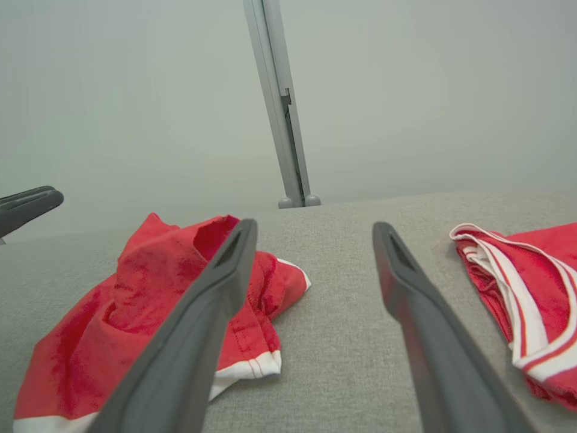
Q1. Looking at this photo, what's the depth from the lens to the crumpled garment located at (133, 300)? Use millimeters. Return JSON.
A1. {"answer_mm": 219}

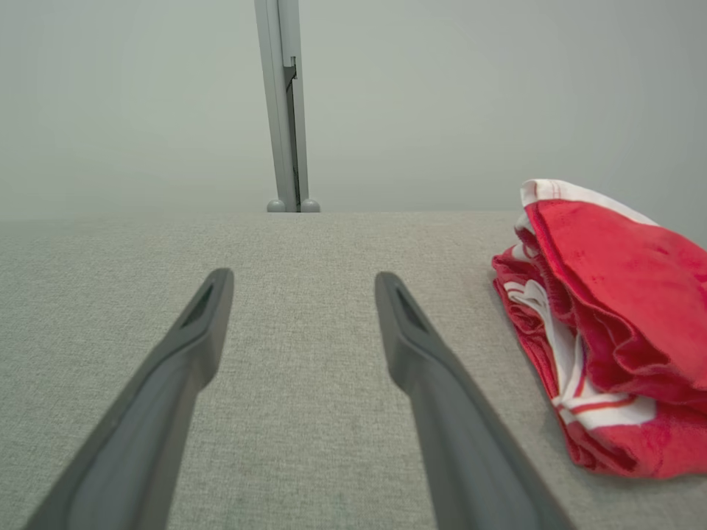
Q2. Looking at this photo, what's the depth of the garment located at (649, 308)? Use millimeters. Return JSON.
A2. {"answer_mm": 200}

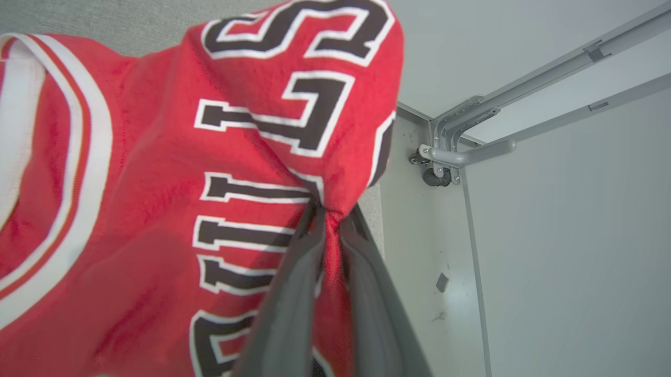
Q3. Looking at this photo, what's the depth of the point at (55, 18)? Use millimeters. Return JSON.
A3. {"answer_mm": 145}

